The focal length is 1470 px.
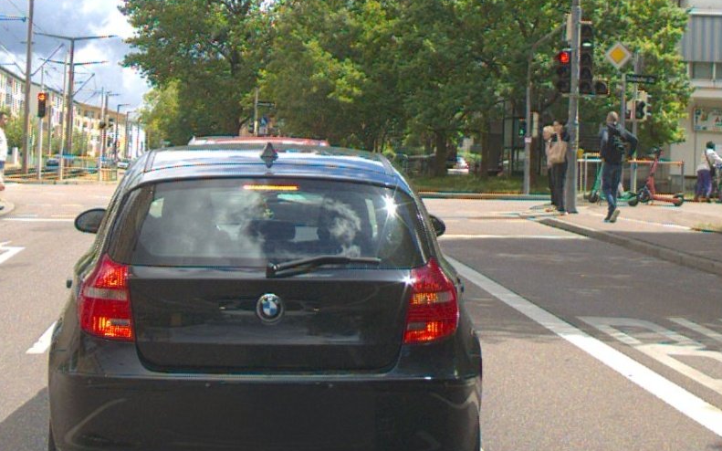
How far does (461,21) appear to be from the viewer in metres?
63.5

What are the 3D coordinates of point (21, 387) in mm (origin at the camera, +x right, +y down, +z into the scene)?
(-1997, 908, 8668)

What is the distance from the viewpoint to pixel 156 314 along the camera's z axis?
5.30 meters

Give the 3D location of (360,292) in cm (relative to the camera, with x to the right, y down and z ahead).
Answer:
(0, 23, 531)

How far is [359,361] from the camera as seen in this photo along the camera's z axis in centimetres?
531

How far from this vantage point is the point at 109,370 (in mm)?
5312

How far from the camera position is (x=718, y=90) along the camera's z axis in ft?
206

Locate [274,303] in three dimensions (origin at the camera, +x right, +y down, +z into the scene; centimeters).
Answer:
(-31, 26, 527)

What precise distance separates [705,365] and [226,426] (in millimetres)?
5669

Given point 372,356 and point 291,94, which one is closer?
point 372,356

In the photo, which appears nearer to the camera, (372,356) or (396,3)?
(372,356)

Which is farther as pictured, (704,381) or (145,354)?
(704,381)

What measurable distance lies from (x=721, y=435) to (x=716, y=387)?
1582 millimetres

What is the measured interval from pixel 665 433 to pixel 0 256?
37.0 feet

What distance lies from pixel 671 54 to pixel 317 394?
53472 mm

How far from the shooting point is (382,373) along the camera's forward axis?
5.41 m

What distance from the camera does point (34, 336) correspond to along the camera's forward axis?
10733 mm

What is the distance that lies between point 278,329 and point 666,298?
32.3 feet

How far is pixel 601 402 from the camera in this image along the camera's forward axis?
863cm

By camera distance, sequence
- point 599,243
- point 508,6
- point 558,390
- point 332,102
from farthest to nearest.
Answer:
point 332,102 > point 508,6 > point 599,243 > point 558,390

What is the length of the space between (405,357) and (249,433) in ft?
2.02

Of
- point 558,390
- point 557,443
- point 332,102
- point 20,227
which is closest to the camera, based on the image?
point 557,443

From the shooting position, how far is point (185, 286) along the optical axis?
5.44 meters
